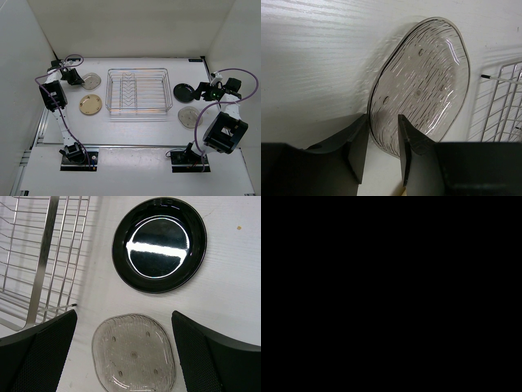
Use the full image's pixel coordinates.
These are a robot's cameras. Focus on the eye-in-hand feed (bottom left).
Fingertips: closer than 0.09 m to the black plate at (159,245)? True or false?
false

